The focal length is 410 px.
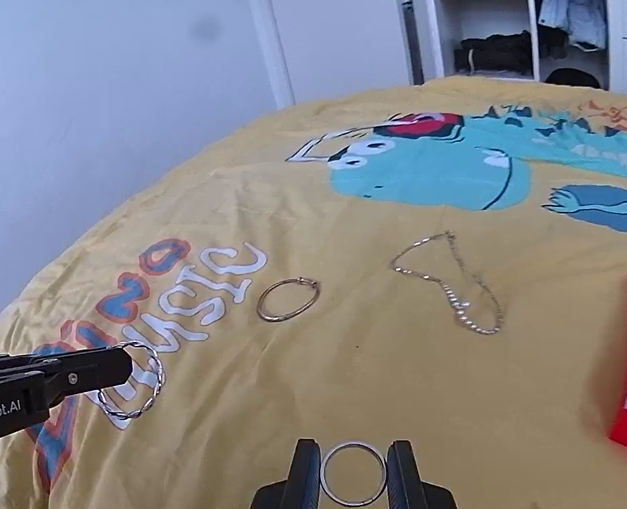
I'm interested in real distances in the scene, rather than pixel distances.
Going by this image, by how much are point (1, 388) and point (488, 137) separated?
0.78m

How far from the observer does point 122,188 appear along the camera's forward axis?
1.66 metres

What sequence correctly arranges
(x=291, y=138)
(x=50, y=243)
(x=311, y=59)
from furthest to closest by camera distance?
(x=311, y=59), (x=50, y=243), (x=291, y=138)

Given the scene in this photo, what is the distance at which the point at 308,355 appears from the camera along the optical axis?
14.00 inches

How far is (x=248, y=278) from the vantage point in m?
0.48

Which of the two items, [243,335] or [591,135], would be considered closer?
[243,335]

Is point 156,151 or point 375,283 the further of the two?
point 156,151

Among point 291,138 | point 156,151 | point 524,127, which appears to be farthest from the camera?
point 156,151

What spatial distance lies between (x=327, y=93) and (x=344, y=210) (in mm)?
1952

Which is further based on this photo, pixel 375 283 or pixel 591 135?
pixel 591 135

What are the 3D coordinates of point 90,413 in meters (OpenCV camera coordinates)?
(-0.225, 0.142, 0.343)

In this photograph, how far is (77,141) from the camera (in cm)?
143.9

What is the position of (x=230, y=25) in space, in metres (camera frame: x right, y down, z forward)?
(-0.492, -1.354, 2.099)

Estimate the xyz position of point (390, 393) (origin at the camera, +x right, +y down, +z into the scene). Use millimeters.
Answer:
(59, 106, 300)

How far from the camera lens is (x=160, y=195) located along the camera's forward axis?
35.38 inches

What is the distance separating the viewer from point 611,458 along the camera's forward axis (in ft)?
0.65

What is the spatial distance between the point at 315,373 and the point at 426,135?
58.6cm

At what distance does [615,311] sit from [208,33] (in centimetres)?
227.0

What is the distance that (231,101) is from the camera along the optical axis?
86.27 inches

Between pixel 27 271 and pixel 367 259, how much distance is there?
55.25 inches

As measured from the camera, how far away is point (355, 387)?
31.3 centimetres

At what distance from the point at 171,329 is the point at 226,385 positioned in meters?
0.12

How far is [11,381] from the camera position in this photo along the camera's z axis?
0.368ft
